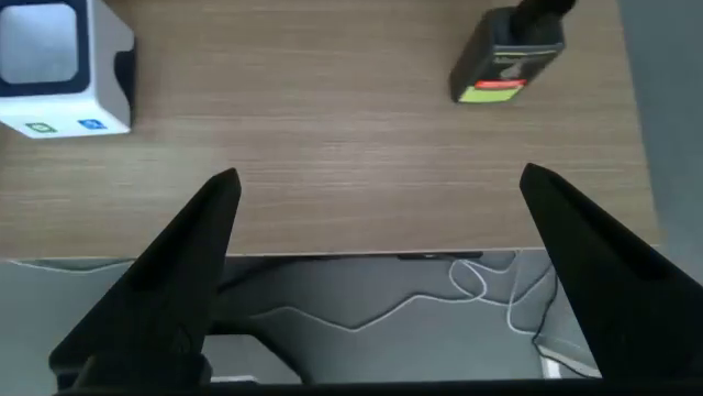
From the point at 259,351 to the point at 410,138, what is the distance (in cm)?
85.1

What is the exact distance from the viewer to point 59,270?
1.00 meters

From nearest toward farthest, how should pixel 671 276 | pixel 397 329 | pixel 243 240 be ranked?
pixel 671 276
pixel 243 240
pixel 397 329

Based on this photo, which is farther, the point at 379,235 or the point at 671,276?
the point at 379,235

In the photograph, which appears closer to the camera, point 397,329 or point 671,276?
point 671,276

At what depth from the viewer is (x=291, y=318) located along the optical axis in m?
1.00

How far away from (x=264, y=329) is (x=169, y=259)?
100.0 cm

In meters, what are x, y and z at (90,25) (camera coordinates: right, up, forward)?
(-0.215, 0.141, 0.291)

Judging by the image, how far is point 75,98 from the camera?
11.32 inches

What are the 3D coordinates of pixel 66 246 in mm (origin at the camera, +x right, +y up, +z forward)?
(-259, -46, 321)

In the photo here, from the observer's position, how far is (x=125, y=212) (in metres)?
0.33

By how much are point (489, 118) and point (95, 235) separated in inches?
15.55

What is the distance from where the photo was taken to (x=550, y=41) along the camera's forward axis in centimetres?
26.5

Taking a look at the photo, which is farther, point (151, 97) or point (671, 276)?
point (151, 97)

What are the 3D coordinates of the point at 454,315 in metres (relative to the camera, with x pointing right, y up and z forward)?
(0.297, -0.341, 1.023)

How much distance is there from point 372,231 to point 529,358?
928 mm

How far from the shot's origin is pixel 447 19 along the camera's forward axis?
0.38m

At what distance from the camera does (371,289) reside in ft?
3.37

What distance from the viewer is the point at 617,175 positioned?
0.36m

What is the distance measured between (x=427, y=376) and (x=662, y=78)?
1.29m

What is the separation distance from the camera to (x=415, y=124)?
35.7 centimetres

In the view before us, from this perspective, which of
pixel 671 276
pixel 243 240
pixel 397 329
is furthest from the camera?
pixel 397 329

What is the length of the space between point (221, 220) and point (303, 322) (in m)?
0.97
